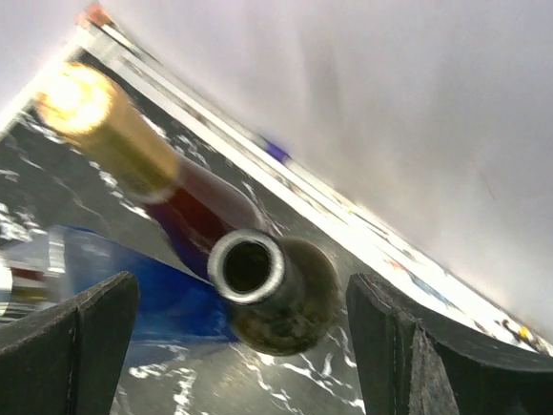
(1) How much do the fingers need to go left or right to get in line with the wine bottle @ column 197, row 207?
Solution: 1 inch to the left
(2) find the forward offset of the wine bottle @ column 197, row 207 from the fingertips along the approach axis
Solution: 3 inches
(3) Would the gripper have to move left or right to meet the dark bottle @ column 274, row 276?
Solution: right
